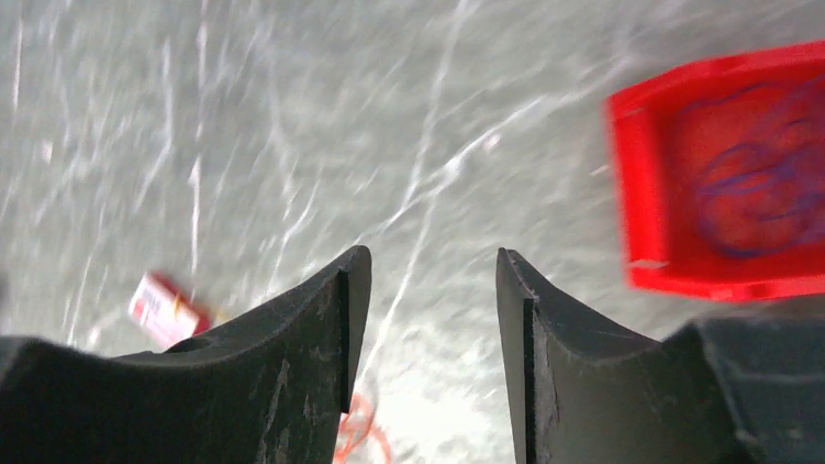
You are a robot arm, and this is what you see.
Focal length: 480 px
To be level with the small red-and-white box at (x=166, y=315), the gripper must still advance 3.9 inches.
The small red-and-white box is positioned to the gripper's left.
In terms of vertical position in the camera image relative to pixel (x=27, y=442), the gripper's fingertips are further up.
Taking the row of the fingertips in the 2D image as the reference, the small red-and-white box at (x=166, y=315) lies below it.
